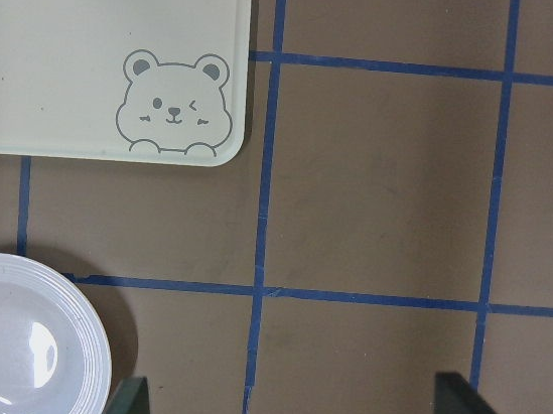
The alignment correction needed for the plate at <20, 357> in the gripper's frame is 10.0 inches left and 4.8 inches down.
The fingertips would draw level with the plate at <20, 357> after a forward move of 12.2 inches.
